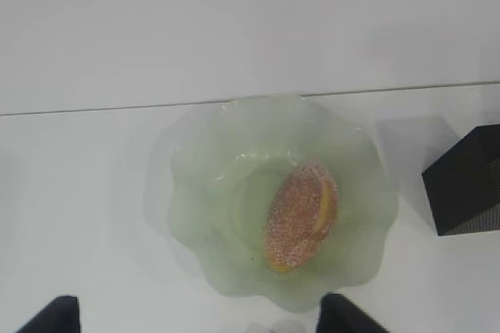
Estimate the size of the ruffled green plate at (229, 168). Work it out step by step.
Actual span: about 21.1 cm
Edge pixels: (173, 173), (390, 226)
Span in the image = sqrt((390 - 173)^2 + (226 - 173)^2) = 223 px
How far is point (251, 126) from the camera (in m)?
0.507
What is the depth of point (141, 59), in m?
0.575
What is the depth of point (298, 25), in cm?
58.8
